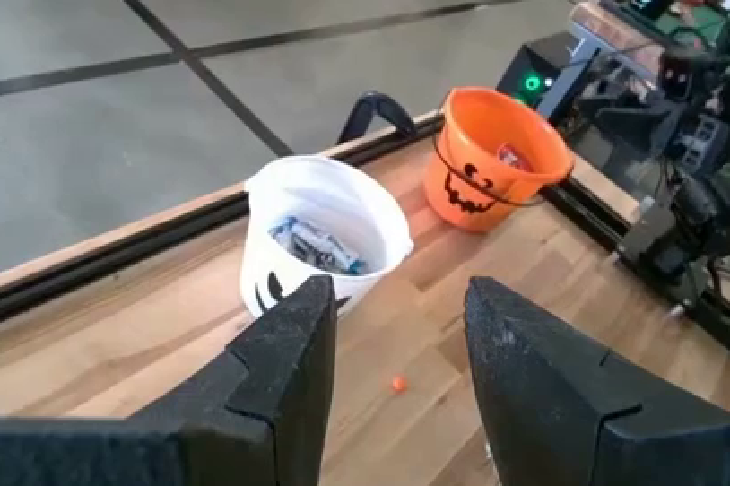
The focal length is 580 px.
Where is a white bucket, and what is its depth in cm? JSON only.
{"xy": [311, 189], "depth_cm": 58.0}
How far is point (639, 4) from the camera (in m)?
1.97
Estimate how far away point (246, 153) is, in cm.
205.3
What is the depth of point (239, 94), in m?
2.30
